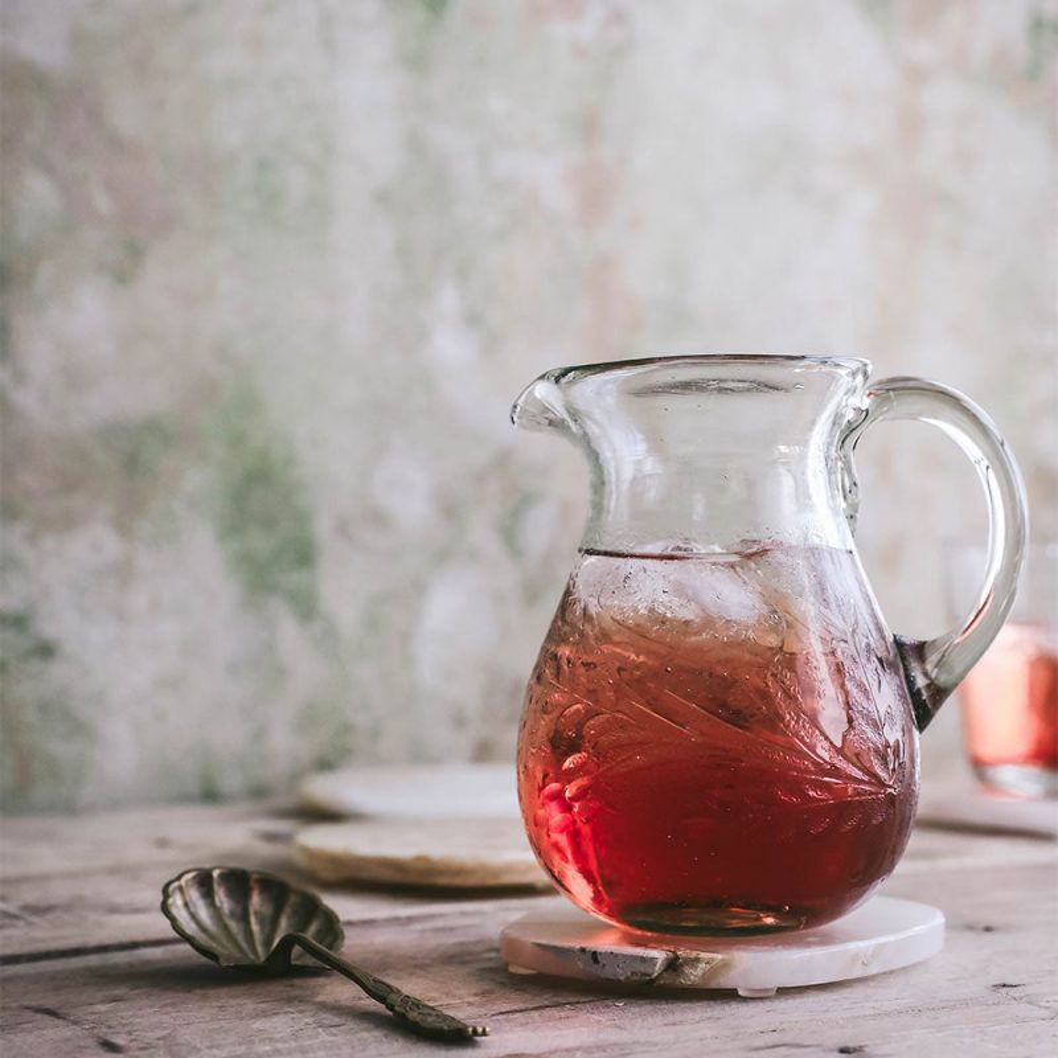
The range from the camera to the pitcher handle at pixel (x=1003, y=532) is 68.1 cm.
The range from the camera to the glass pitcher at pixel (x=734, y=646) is 62.2 cm.
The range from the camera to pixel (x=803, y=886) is 61.7 cm.
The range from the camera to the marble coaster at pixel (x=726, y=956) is 61.3 cm.
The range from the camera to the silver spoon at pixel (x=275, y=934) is 67.1 cm.
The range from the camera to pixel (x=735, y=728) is 61.2 cm.
